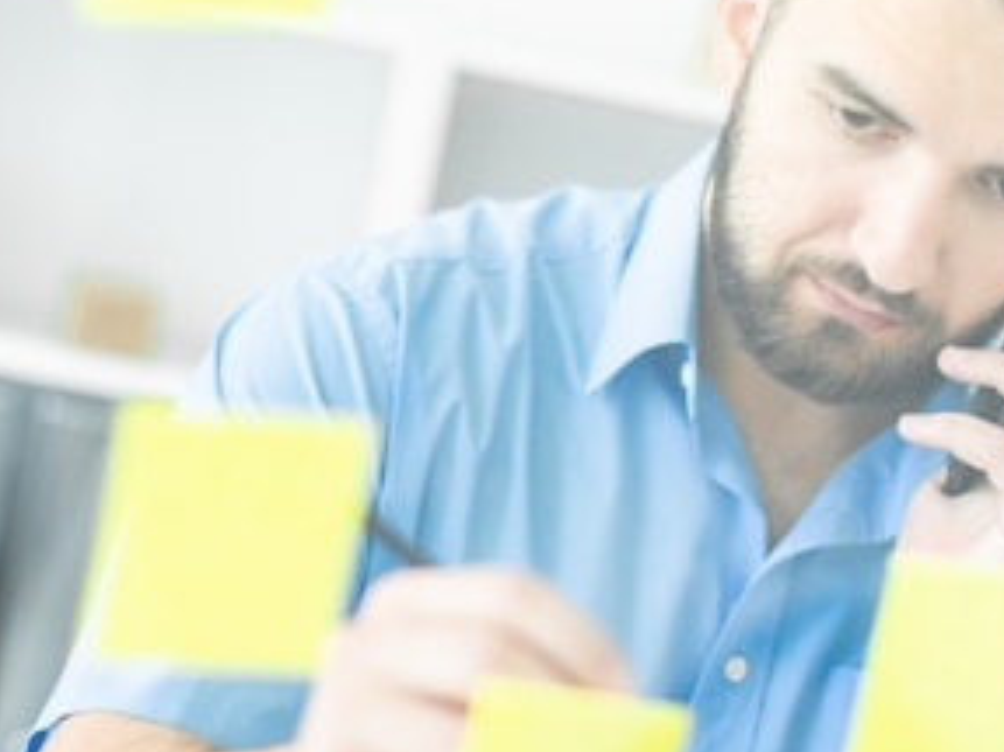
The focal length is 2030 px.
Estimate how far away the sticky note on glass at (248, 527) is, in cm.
70.9
